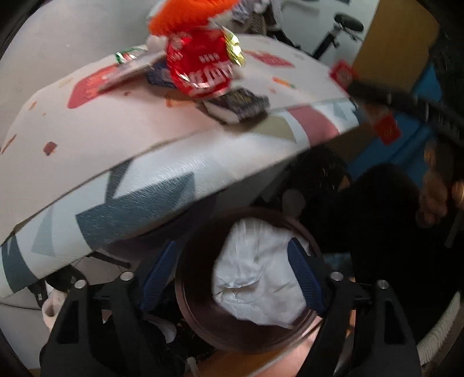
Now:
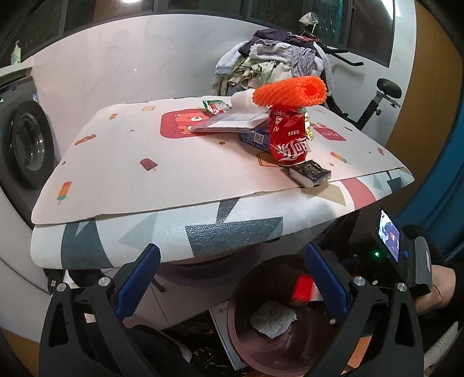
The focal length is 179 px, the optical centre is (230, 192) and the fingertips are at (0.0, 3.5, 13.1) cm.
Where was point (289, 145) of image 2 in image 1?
[203, 72]
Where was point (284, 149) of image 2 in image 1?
[194, 78]
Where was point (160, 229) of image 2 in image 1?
[56, 226]
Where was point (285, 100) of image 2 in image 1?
[179, 15]
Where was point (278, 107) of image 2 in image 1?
[177, 28]
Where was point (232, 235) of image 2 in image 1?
[125, 213]
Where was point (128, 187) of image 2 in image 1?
[32, 184]
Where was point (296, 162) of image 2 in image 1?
[217, 94]
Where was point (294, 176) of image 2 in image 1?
[212, 111]
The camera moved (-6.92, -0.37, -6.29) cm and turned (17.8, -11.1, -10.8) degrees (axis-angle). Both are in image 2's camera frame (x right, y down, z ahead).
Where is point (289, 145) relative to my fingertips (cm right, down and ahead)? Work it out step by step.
In image 1: (203, 72)
Lens distortion: too large to triangulate
Depth ≈ 25.5 cm
Right of the camera ≈ 9.0 cm
Down from the camera ≈ -7.3 cm
Offset = (right, down, depth) - fingertips = (9.0, -7.3, 25.5) - (0.0, 3.5, 13.1) = (9.0, -10.8, 12.4) cm
Is that point where the fingertips would close? no
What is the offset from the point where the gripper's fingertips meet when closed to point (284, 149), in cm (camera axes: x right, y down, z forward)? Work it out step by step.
In image 1: (194, 78)
Lens distortion: too large to triangulate
Depth ≈ 25.7 cm
Right of the camera ≈ 8.2 cm
Down from the camera ≈ -6.6 cm
Offset = (right, down, depth) - fingertips = (8.2, -6.6, 25.7) - (0.0, 3.5, 13.1) = (8.2, -10.1, 12.6) cm
Is that point where the fingertips would close? no
